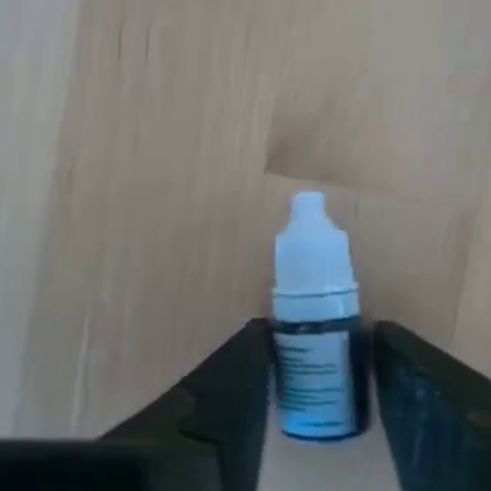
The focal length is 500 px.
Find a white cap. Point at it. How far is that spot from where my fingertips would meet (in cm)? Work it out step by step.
Where the fingertips would meet: at (321, 357), depth ≈ 10.9 cm
White cap: at (314, 270), depth ≈ 9.2 cm
Ahead = object depth − fingertip depth = 9.2 − 10.9 = -1.7 cm
Right of the fingertips ≈ -0.3 cm
Down from the fingertips ≈ -1.9 cm
Straight-line distance = √(ahead² + right² + down²) = √((-1.7)² + (-0.3)² + (-1.9)²) = 2.6 cm
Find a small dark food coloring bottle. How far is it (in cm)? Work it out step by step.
Location: (317, 328)
Edge pixels: (313, 192), (326, 442)
Span in the image = √((326 − 313)² + (442 − 192)²) = 250 px
Physical span ≈ 4.9 cm
Depth = focal length × physical span / span in the image = 500 × 4.9 / 250 = 9.8 cm
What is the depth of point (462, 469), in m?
0.07
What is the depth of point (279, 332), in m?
0.10
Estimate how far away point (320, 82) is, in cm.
10.6
